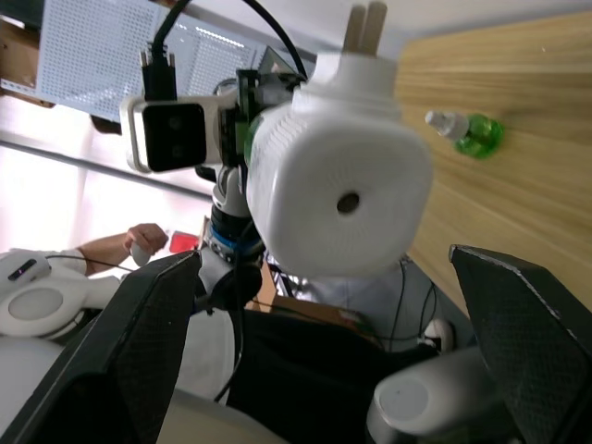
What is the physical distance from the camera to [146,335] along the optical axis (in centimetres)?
6.8

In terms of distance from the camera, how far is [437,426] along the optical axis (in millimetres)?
378

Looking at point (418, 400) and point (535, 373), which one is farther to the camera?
point (418, 400)

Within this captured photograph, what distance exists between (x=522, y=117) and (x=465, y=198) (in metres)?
0.104

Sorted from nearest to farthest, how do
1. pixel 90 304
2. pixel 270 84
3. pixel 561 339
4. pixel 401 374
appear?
pixel 561 339
pixel 270 84
pixel 90 304
pixel 401 374

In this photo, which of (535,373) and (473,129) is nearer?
(535,373)

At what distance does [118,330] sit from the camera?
0.205 ft

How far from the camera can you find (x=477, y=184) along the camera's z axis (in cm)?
41.5

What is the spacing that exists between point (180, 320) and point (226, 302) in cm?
29.1

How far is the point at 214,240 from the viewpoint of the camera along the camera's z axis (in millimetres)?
376

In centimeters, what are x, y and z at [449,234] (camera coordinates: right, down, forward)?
(18.7, 1.7, 44.0)

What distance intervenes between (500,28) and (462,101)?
93 mm

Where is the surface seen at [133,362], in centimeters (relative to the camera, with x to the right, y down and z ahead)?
(-2.9, 2.5, 6.3)

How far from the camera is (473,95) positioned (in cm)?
46.0

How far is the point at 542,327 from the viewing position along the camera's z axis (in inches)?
2.63

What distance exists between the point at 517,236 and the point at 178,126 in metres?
0.325

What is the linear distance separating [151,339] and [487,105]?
47.3cm

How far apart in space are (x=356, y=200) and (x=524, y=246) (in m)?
0.309

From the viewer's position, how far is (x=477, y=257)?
0.091 metres

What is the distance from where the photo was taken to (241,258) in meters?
0.376

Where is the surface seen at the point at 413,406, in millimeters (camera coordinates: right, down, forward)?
(130, 205, 396)

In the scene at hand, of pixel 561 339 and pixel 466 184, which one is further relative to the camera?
pixel 466 184

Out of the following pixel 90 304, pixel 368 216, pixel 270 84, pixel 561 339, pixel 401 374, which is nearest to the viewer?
pixel 561 339
